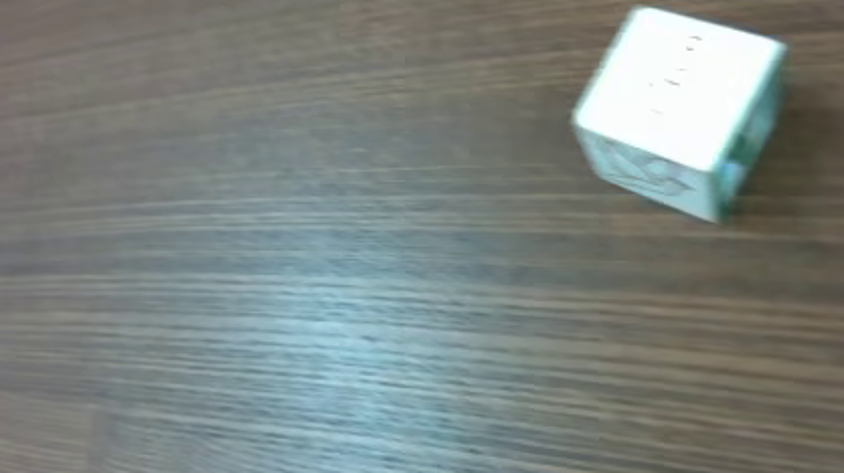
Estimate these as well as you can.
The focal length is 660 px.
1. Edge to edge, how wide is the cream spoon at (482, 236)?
Not in the image
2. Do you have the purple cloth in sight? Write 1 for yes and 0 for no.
0
